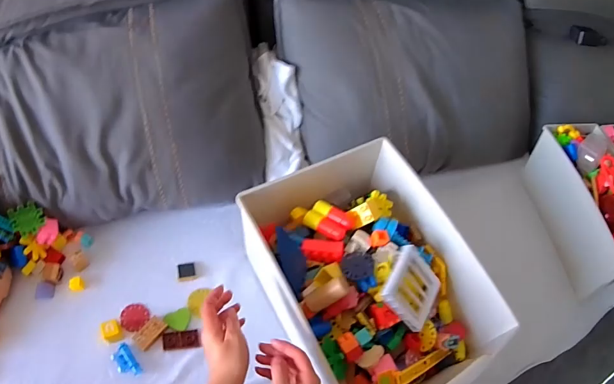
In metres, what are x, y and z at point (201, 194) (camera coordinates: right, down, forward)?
(-0.201, 0.005, 0.733)

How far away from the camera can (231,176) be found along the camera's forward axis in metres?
0.737

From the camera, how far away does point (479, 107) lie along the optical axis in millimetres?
884

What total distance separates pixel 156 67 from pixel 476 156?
2.491ft

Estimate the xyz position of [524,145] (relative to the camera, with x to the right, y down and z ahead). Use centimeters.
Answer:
(64.0, -13.1, 101.5)

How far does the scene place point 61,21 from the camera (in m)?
0.614

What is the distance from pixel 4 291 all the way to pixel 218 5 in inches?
26.96

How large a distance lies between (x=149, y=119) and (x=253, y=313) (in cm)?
38.6

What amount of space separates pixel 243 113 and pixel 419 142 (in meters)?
0.379

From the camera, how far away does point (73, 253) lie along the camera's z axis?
642mm

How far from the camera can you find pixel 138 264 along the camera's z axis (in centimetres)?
67.6

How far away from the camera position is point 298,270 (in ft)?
1.984

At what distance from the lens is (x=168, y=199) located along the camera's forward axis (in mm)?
710

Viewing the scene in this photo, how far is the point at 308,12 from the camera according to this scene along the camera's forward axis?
740 millimetres

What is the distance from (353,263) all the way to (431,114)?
0.402m

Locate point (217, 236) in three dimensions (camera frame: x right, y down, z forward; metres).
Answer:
(-0.170, 0.085, 0.737)

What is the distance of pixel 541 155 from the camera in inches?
35.03
